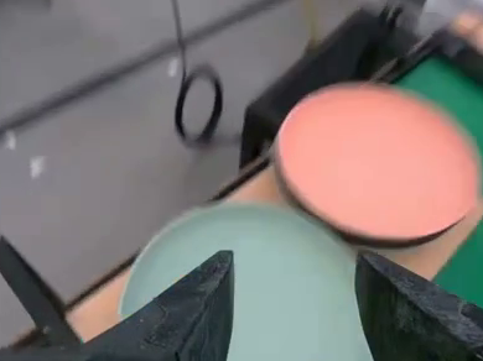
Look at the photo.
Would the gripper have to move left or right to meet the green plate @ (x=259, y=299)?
left
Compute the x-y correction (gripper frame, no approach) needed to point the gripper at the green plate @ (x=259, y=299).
13 mm left / 147 mm down
